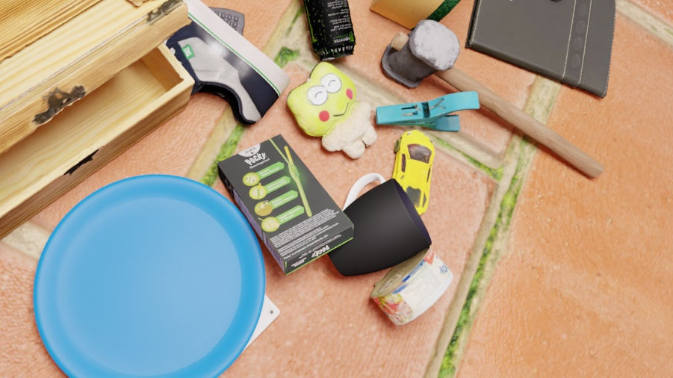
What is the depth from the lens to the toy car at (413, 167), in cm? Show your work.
Edge pixels: (428, 136), (418, 213)
Physical span across the line of sight: about 9.3 cm
Span in the image = sqrt((428 - 418)^2 + (213 - 136)^2) = 78 px
Focal length: about 690 px
Depth = focal length * physical span / span in the image = 690 * 9.3 / 78 = 82.3 cm
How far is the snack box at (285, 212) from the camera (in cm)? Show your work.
Edge pixels: (247, 148), (322, 255)
Physical span across the line of sight: about 13.9 cm
Span in the image = sqrt((322 - 247)^2 + (255 - 148)^2) = 131 px
Depth = focal length * physical span / span in the image = 690 * 13.9 / 131 = 73.2 cm
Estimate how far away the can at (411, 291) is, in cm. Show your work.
Edge pixels: (383, 312), (442, 260)
Physical span across the line of sight: about 8.6 cm
Span in the image = sqrt((442 - 383)^2 + (312 - 260)^2) = 79 px
Depth = focal length * physical span / span in the image = 690 * 8.6 / 79 = 75.1 cm
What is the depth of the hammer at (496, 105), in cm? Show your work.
Edge pixels: (394, 37), (601, 175)
Physical span across the line of sight: about 31.0 cm
Span in the image = sqrt((601 - 394)^2 + (175 - 37)^2) = 249 px
Depth = focal length * physical span / span in the image = 690 * 31.0 / 249 = 85.9 cm
